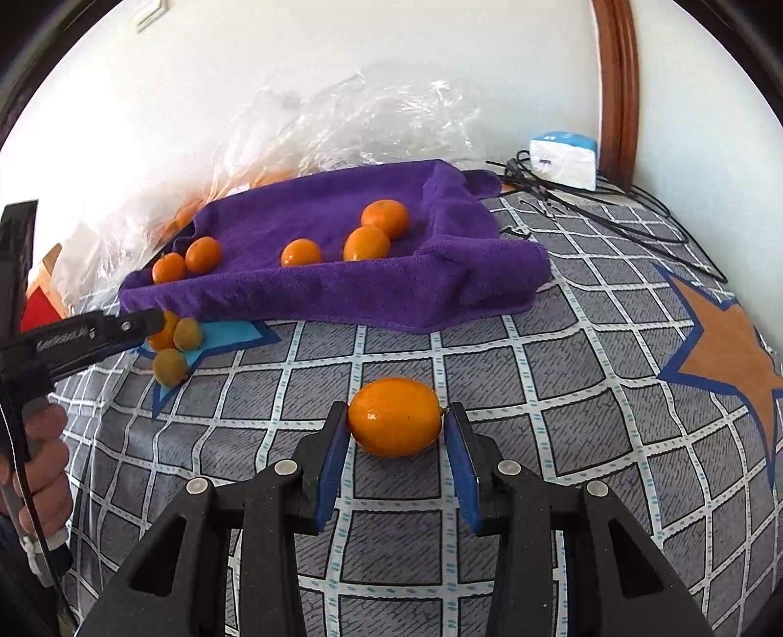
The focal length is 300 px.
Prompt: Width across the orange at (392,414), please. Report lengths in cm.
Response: 3.5 centimetres

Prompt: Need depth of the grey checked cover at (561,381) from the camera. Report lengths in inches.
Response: 5.1 inches

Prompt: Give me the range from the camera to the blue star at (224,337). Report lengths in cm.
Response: 19.6 centimetres

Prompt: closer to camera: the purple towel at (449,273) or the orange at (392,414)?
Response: the orange

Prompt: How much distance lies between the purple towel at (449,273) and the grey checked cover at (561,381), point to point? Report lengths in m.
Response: 0.079 metres

